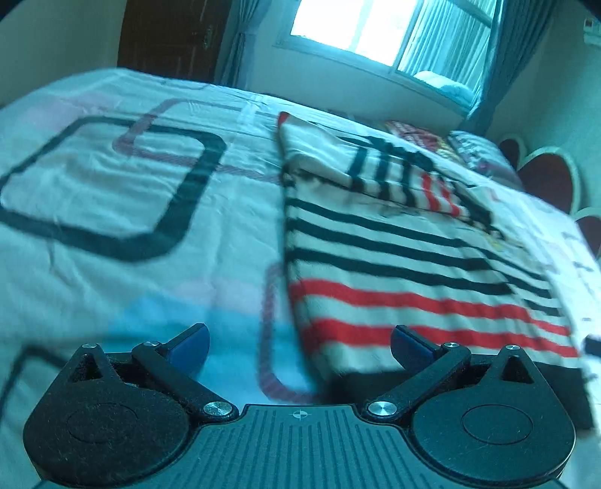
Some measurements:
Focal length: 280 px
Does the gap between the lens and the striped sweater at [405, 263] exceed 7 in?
Yep

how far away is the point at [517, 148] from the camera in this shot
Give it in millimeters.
1638 mm

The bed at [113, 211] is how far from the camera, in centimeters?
18.9 cm

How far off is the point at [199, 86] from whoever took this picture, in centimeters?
47.2 cm

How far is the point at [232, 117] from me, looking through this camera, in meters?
0.388 m

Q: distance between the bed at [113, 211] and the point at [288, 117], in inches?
12.1 in

